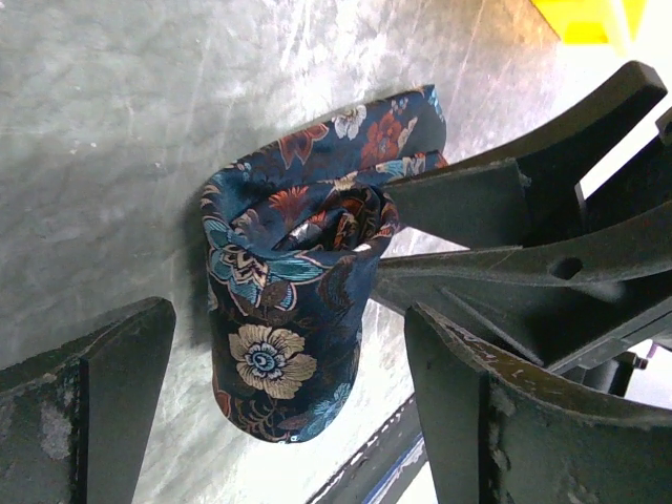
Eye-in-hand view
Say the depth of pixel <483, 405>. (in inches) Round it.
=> 3 inches
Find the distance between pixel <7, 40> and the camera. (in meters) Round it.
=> 0.10 meters
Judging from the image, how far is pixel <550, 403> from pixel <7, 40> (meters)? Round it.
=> 0.13 meters
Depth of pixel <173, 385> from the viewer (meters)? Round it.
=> 0.16 meters
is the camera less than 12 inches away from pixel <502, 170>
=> yes
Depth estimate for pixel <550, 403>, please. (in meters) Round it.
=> 0.07 meters
